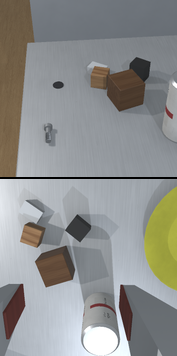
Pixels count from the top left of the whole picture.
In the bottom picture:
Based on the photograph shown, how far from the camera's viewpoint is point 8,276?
1.583 feet

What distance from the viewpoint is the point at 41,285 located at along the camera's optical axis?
1.597 feet

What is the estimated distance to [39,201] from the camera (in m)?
0.427

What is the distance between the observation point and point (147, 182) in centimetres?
41.0

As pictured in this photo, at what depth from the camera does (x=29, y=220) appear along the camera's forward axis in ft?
1.444

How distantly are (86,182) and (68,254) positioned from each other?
5.44 inches

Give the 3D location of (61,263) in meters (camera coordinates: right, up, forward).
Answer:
(-0.048, 0.007, 0.411)

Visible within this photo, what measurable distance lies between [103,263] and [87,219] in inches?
3.75

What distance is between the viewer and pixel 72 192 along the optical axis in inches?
16.53

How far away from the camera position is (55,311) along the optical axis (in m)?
0.508

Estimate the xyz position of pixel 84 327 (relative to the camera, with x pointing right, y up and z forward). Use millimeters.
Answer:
(-7, -102, 390)

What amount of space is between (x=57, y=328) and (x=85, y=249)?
0.654 ft

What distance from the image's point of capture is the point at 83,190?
41.8 cm
